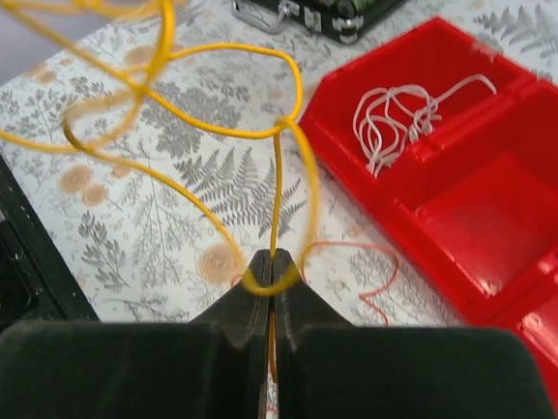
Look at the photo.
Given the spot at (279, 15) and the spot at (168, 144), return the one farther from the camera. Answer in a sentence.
As for the spot at (279, 15) and the spot at (168, 144), the farther away is the spot at (279, 15).

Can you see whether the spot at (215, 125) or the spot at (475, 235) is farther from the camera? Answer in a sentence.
Depth comparison of the spot at (215, 125) and the spot at (475, 235): the farther is the spot at (215, 125).

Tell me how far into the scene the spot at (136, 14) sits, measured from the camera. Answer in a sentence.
From the lens, the spot at (136, 14) is about 607 mm away.

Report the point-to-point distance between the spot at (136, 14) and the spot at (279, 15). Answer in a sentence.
The real-world distance between the spot at (136, 14) and the spot at (279, 15) is approximately 253 mm.

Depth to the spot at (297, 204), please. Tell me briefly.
The depth of the spot at (297, 204) is 379 mm.

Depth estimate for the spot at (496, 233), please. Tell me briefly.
The depth of the spot at (496, 233) is 333 mm.

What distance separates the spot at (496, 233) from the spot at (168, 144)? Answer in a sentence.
The spot at (168, 144) lies at a distance from the spot at (496, 233) of about 354 mm.

